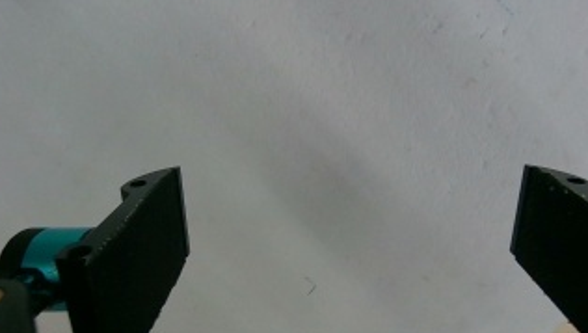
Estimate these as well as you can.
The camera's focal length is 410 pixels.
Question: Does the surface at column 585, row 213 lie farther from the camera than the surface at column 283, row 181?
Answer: Nope.

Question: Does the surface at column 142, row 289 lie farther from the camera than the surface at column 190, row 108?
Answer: Nope.

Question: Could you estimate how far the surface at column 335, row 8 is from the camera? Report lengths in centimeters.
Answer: ~17.2 cm.

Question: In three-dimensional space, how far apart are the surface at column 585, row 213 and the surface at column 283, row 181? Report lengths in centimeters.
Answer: ~11.9 cm.

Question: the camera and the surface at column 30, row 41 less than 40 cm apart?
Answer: Yep.

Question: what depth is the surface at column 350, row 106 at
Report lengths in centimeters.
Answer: ~17.6 cm.

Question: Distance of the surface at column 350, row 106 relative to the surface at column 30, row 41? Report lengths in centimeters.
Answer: ~13.8 cm.

